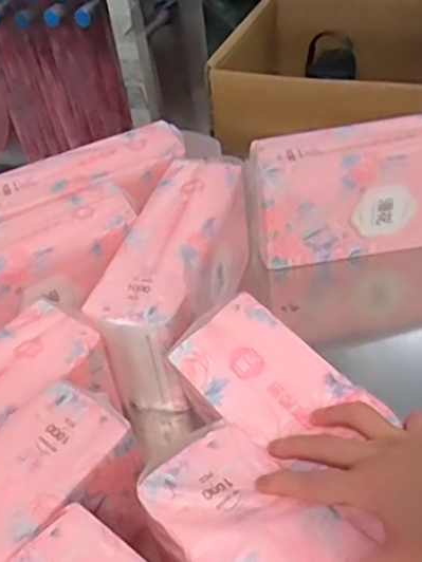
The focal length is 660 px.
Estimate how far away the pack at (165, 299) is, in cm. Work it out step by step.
Endpoints: (229, 161), (125, 403)
True size ≈ 27.8 cm
Size in pixels = √((229 - 125)² + (403 - 161)²) = 263 px
Depth = focal length · true size / size in pixels = 660 · 27.8 / 263 = 69.8 cm
